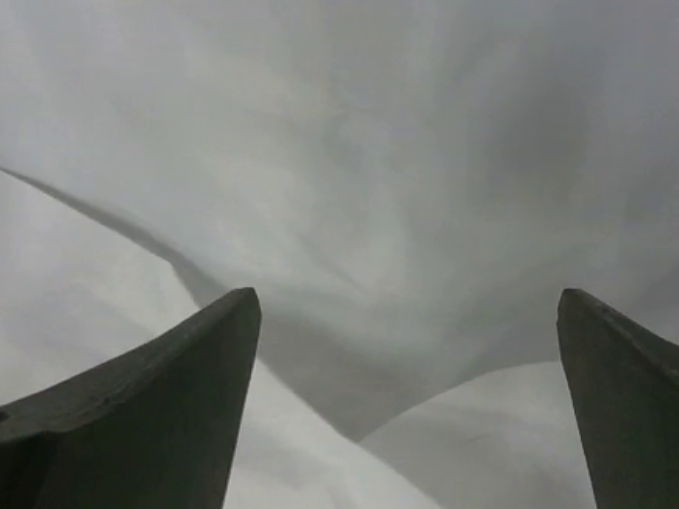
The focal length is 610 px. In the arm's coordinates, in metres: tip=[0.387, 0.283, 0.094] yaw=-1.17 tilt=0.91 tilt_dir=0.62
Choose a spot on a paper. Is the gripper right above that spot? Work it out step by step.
Paper: pixel (406, 89)
Going straight down, the gripper lands at: (467, 280)
Gap right in the image ≈ -0.022 m
Gap up in the image ≈ 0.071 m
Image right, in the arm's axes = (cos(yaw), sin(yaw)) = (cos(-1.17), sin(-1.17)) = (0.390, -0.921)
Image up, in the arm's axes = (-sin(yaw), cos(yaw)) = (0.921, 0.390)
Move = gap right × image right + gap up × image up = -0.022 × (0.390, -0.921) + 0.071 × (0.921, 0.390) = (0.057, 0.048) m
New position = tip + move = (0.387, 0.283) + (0.057, 0.048) = (0.444, 0.331) m
Distance to move = √(0.057² + 0.048²) = 0.075 m
Lined up (within 0.02 m)? 0.075 ≥ 0.02, so no
